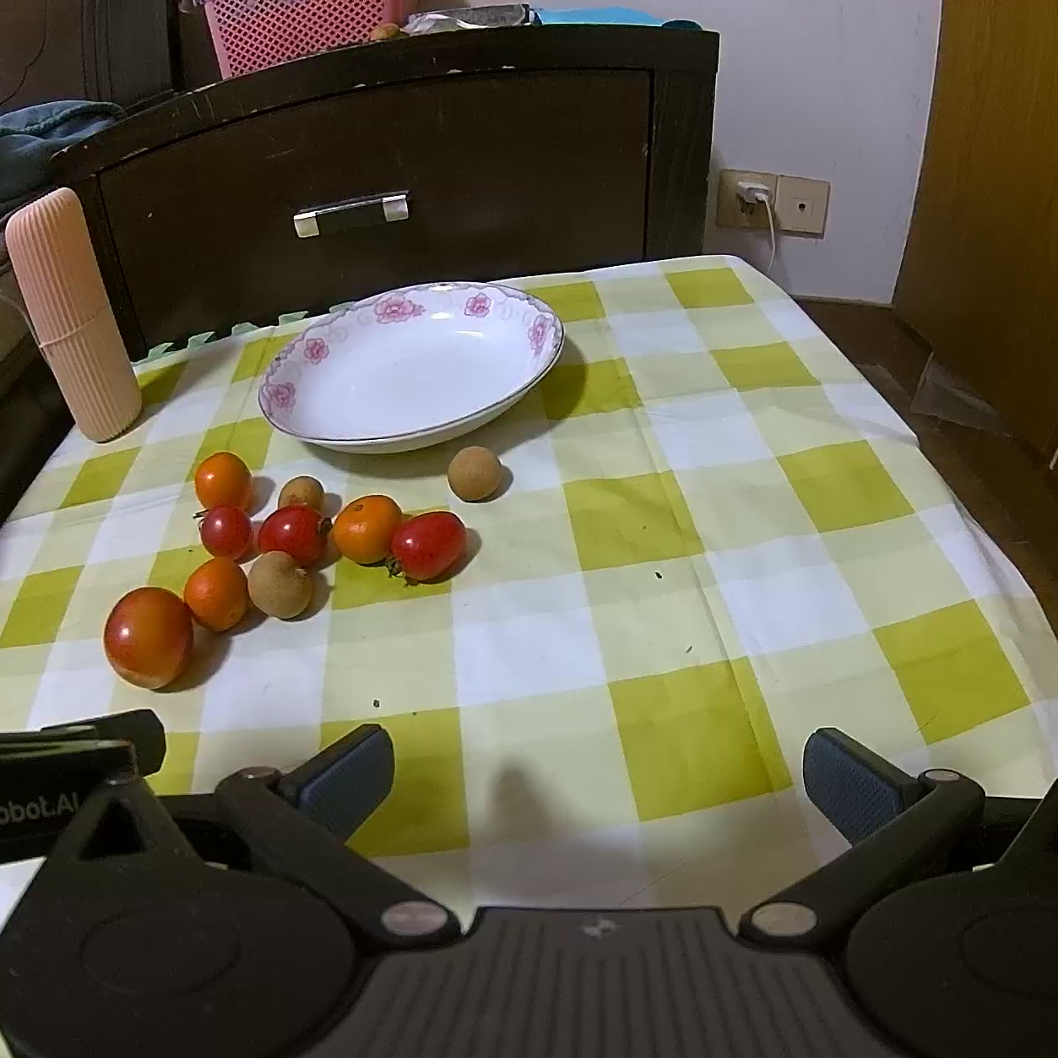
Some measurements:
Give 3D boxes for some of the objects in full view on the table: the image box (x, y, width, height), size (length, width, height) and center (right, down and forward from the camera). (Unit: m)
1. red tomato: [389, 511, 77, 70], [0.033, 0.022, 0.022], [-0.043, 0.010, 0.268] m

